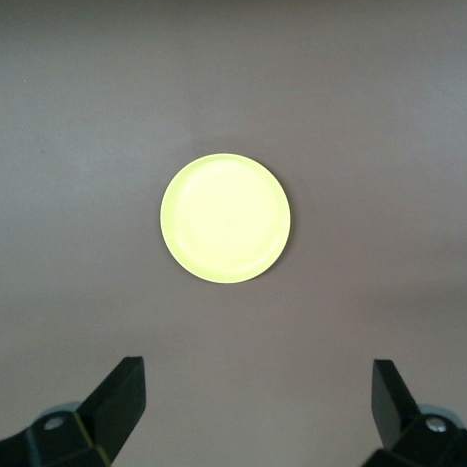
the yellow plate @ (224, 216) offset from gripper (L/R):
7.7 cm to the left
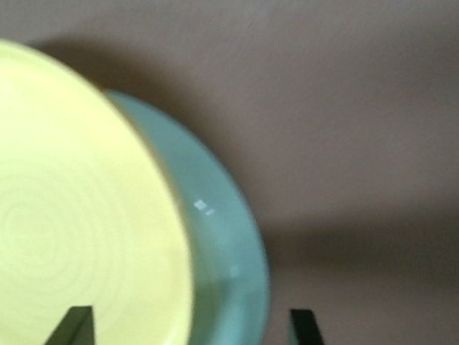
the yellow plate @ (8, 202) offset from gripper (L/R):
9.4 cm to the left
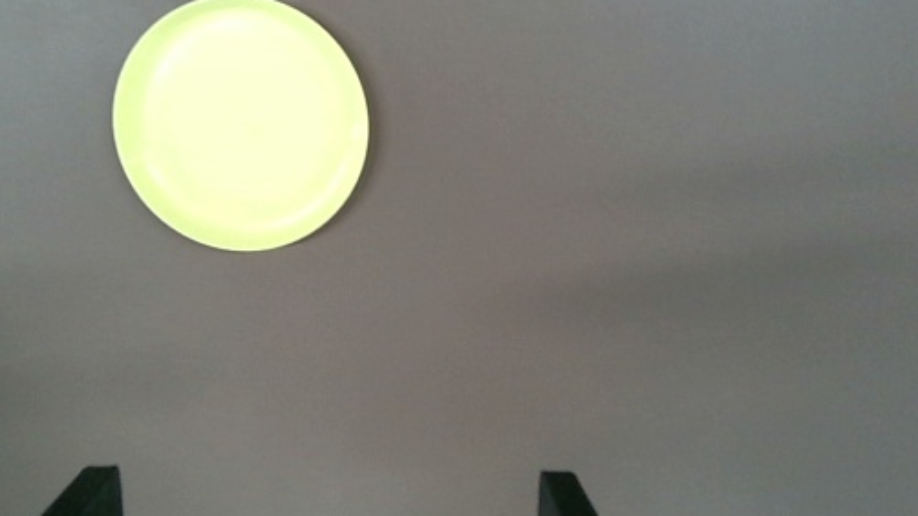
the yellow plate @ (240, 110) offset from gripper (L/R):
9.1 cm to the left
